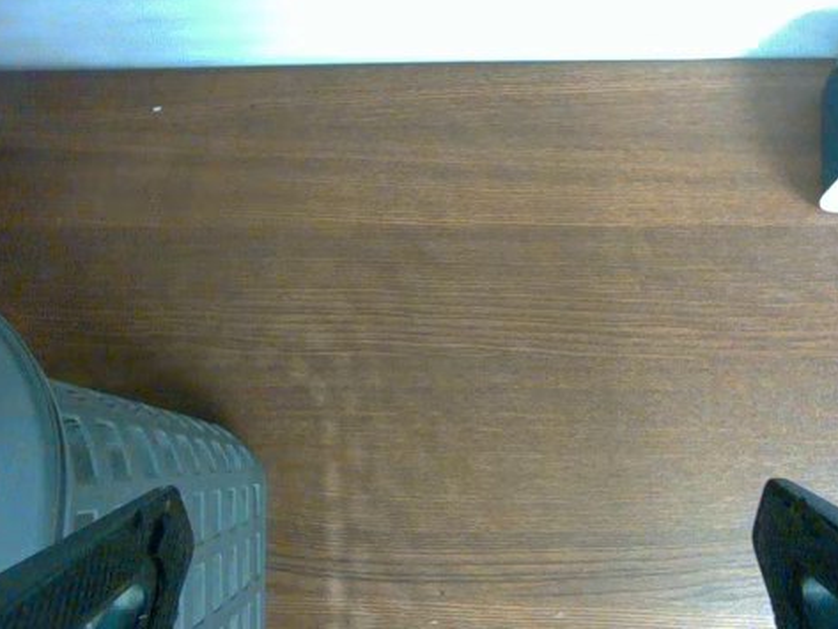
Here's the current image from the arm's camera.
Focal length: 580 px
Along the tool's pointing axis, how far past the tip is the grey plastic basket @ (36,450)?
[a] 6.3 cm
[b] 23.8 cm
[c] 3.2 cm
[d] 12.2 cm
[a]
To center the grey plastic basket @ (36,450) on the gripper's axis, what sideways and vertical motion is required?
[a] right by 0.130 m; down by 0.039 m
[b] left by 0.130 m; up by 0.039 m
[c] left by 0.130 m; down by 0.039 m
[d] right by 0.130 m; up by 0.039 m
[c]
